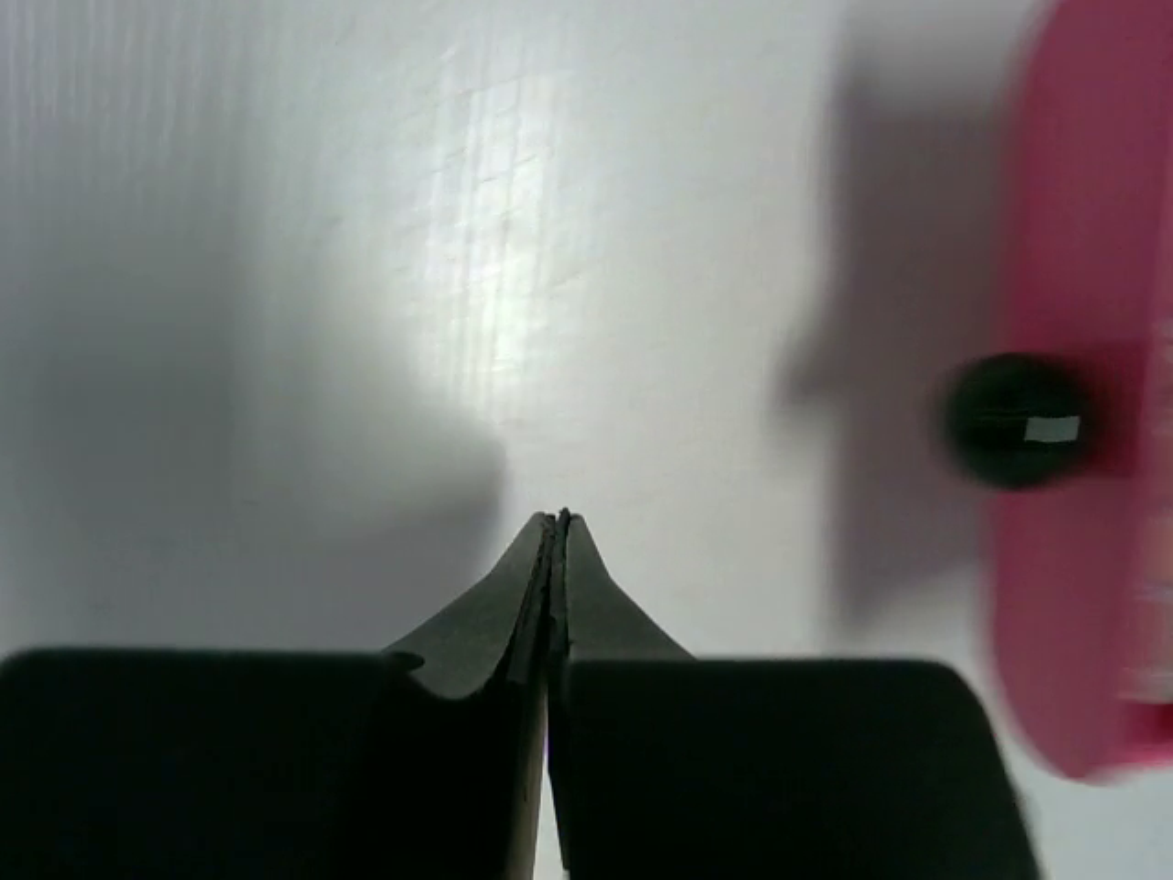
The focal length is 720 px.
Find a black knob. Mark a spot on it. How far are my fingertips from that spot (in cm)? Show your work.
Where the fingertips would meet: at (556, 530), depth ~ 14.9 cm
Black knob: at (1016, 407), depth ~ 14.8 cm
Forward = object depth - fingertip depth = 14.8 - 14.9 = -0.1 cm
Right of the fingertips ~ 9.6 cm
Down from the fingertips ~ -2.5 cm
Total distance = sqrt(forward**2 + right**2 + down**2) = sqrt((-0.1)**2 + 9.6**2 + (-2.5)**2) = 9.9 cm
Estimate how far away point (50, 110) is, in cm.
13.6
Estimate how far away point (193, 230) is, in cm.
14.8
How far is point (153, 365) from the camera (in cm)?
15.1
